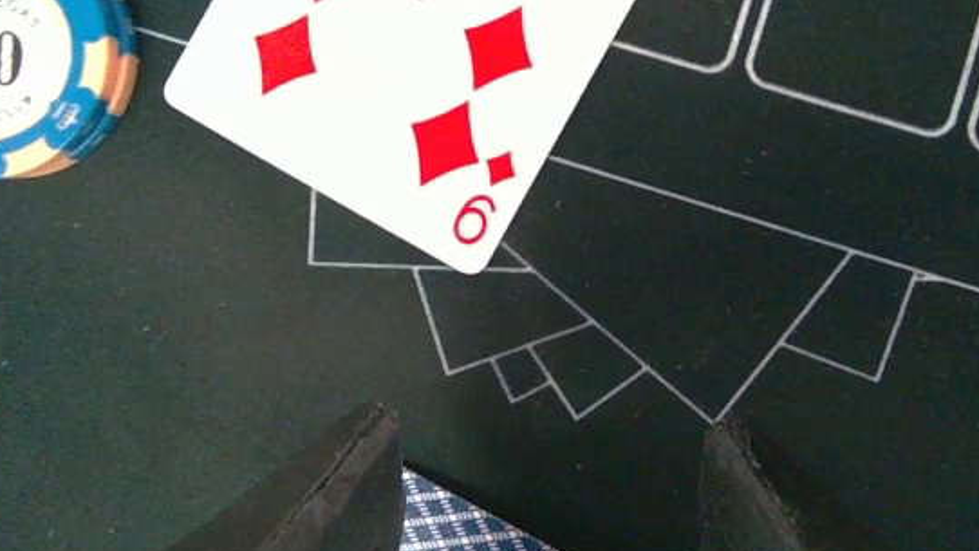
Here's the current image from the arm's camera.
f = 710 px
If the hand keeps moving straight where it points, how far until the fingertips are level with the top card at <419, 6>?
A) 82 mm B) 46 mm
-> B
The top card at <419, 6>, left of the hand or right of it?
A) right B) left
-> B
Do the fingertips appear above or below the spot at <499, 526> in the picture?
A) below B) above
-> B
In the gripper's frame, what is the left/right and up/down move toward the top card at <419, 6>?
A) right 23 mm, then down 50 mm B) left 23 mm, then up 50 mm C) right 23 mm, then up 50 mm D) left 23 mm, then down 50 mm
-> B
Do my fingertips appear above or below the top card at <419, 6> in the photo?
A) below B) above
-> A
